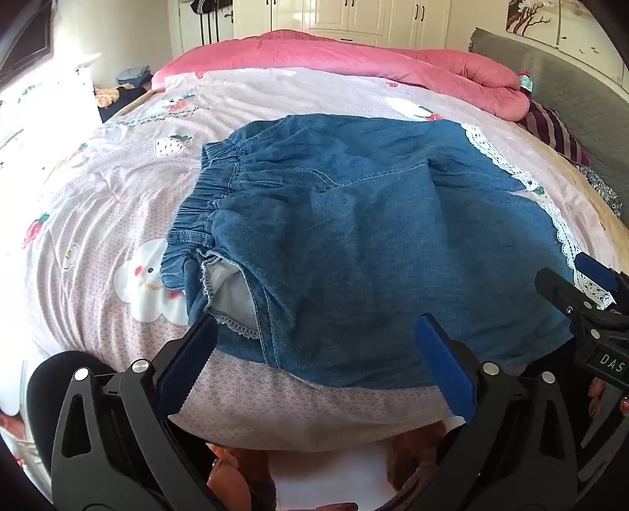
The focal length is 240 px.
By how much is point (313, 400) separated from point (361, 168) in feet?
0.69

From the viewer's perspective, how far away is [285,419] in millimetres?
127

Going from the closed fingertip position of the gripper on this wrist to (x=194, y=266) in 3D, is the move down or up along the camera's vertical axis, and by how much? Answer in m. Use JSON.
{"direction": "up", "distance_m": 0.025}

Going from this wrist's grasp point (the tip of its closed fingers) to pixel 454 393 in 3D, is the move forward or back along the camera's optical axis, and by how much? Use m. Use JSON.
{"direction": "back", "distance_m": 0.068}

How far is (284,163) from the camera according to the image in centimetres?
24.7

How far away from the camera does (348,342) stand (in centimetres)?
13.4

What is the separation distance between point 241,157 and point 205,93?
43.0cm

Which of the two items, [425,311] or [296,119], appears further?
[296,119]

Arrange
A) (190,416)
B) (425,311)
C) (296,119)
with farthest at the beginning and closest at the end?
(296,119) → (425,311) → (190,416)

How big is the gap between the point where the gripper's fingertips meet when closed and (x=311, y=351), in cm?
2.2

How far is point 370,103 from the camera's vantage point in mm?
429

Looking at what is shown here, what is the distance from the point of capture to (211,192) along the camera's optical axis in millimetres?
193

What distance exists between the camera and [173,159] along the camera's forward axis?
271 mm

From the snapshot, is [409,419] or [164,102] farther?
[164,102]

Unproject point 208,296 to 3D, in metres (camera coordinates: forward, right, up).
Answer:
(0.130, -0.062, -0.027)

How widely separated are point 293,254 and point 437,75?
34.05 inches

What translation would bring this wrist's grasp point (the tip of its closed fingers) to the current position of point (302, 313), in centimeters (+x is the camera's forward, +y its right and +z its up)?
(0.6, -0.6, -0.1)

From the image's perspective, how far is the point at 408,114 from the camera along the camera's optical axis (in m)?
0.41

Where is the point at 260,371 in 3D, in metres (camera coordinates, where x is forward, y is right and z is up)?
(0.140, -0.035, -0.078)

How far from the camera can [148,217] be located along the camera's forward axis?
7.87 inches

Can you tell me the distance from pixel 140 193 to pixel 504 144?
0.69 metres

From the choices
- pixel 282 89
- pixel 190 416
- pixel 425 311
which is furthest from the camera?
pixel 282 89

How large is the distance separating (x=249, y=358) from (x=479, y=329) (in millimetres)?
159

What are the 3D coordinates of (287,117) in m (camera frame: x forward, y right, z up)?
(0.296, -0.036, 0.183)

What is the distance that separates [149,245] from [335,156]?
0.691 feet

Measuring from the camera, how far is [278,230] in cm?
16.3

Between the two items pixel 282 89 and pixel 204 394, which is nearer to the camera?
pixel 204 394
